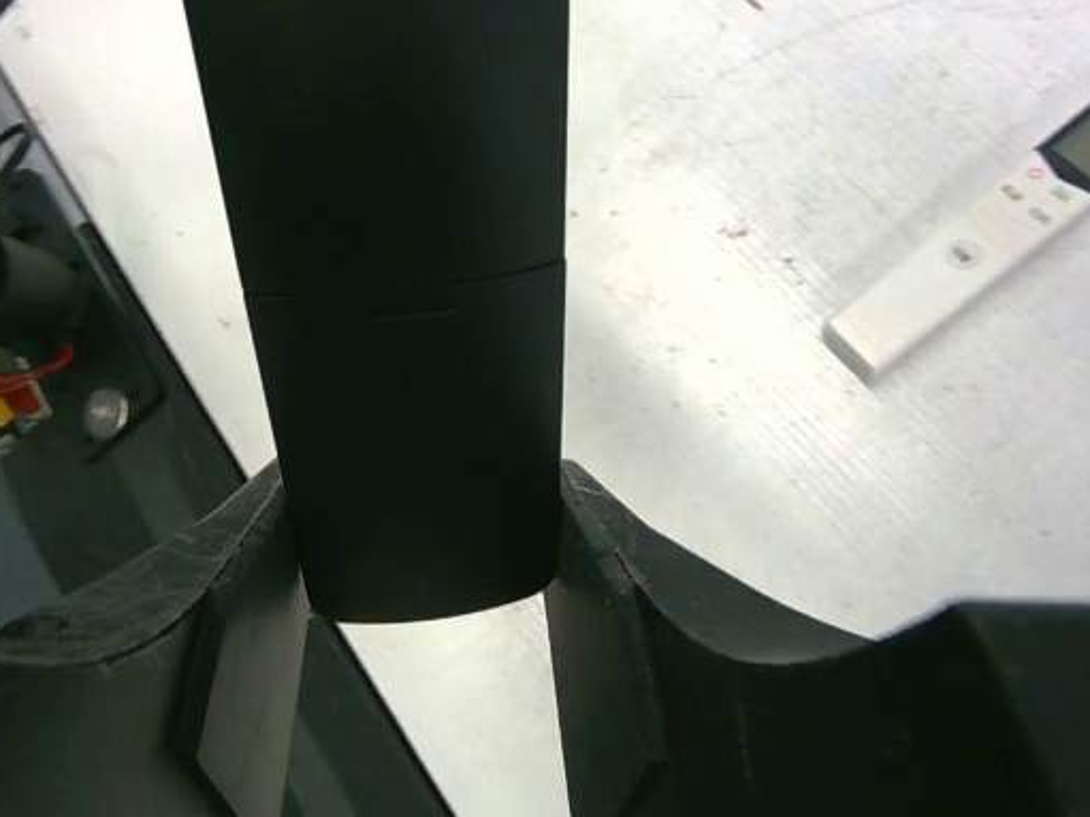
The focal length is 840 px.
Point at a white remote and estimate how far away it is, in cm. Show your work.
Location: (1080, 161)
Edges: (973, 204), (1020, 261)
Span in pixels = sqrt((1020 - 973)**2 + (261 - 204)**2) = 74 px
Physical span ~ 2.8 cm
Distance = focal length * physical span / span in pixels = 840 * 2.8 / 74 = 31.8 cm
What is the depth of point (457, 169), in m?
0.10
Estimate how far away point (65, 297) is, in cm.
48.5
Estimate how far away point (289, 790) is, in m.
0.41
